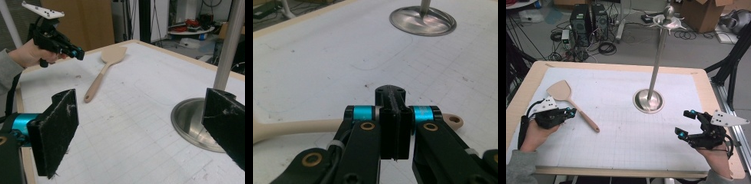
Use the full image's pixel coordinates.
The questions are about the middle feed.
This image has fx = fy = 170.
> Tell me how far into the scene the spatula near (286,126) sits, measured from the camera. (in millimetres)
175 mm
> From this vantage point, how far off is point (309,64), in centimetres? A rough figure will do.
26 cm
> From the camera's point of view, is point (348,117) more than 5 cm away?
yes
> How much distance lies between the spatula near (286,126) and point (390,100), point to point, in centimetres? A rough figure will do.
14 cm
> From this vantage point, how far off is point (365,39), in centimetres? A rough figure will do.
32 cm
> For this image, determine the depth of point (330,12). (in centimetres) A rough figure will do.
40 cm
